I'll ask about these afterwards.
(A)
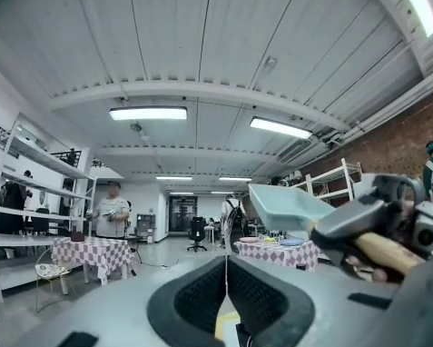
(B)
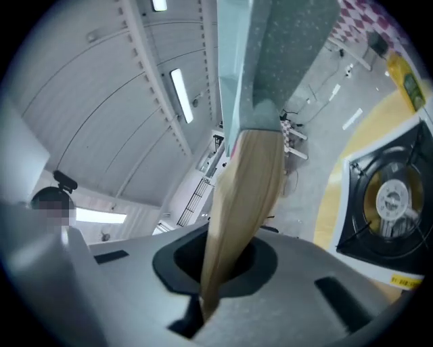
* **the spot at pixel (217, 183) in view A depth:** 526 cm
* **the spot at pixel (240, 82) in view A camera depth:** 178 cm
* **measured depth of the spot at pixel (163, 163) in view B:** 253 cm
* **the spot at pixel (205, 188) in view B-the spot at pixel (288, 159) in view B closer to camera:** the spot at pixel (288, 159) in view B
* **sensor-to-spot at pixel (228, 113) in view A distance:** 242 cm
